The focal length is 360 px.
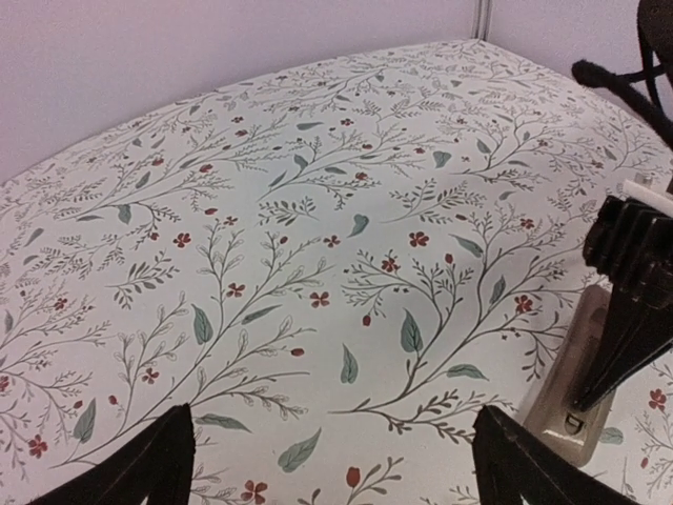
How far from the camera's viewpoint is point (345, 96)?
0.46 meters

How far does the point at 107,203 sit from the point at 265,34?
37.2cm

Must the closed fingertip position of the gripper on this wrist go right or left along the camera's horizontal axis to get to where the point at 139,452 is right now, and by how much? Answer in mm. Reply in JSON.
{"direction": "left", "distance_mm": 45}

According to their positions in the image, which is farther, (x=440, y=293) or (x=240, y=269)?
(x=240, y=269)

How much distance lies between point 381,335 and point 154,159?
1.101 feet

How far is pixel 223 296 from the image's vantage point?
0.822ft

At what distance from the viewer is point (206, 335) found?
9.02 inches

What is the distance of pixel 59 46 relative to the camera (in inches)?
13.72

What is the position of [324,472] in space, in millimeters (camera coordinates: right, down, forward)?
(-5, 121, 168)

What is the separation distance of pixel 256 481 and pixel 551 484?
0.16 metres

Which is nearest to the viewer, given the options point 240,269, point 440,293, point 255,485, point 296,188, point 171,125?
point 255,485

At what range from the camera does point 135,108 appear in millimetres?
476

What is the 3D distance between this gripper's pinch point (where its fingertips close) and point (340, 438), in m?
0.10

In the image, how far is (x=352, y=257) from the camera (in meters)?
0.27

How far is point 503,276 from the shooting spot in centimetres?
24.9

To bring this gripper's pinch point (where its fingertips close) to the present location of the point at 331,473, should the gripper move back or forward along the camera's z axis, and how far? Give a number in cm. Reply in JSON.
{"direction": "forward", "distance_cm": 7.4}

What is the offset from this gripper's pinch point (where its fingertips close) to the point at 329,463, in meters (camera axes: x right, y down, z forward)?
(-0.002, 0.065, 0.078)

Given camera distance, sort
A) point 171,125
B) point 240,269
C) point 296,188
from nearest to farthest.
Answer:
point 240,269 → point 296,188 → point 171,125

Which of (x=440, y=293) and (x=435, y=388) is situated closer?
(x=435, y=388)

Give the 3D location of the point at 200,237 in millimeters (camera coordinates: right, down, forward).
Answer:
(-114, -9, 292)

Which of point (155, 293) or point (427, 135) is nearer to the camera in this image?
point (155, 293)

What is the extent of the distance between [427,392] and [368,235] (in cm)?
13.3

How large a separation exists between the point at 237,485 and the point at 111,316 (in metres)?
0.16

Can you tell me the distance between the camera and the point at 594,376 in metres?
0.14

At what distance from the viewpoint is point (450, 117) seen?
16.27 inches

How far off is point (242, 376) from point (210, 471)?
0.208 feet

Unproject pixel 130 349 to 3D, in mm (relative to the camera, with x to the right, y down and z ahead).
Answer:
(-144, 72, 221)
